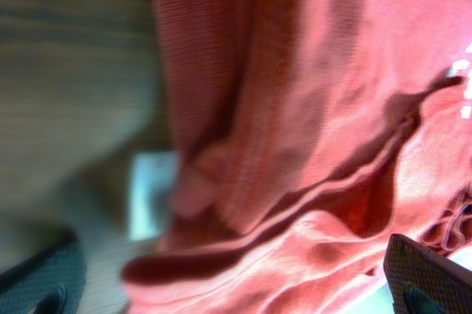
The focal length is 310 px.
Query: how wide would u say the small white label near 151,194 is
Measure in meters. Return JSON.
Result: {"result_m": 0.012}
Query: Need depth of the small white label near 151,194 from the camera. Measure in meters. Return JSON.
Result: {"result_m": 0.102}
